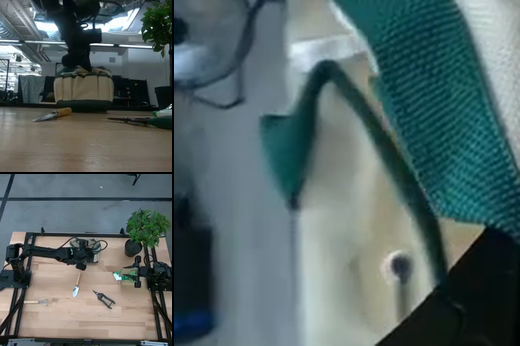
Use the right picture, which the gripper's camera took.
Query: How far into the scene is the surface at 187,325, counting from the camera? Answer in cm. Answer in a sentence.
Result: The surface at 187,325 appears at a camera distance of 258.0 cm.
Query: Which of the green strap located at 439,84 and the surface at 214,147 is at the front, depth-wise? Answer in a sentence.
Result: In this photo, of the green strap located at 439,84 and the surface at 214,147, the one closer to the camera is the green strap located at 439,84.
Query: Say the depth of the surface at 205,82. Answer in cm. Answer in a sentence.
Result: The range from the camera to the surface at 205,82 is 234.4 cm.
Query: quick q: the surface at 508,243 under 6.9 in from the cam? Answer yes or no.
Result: Yes.
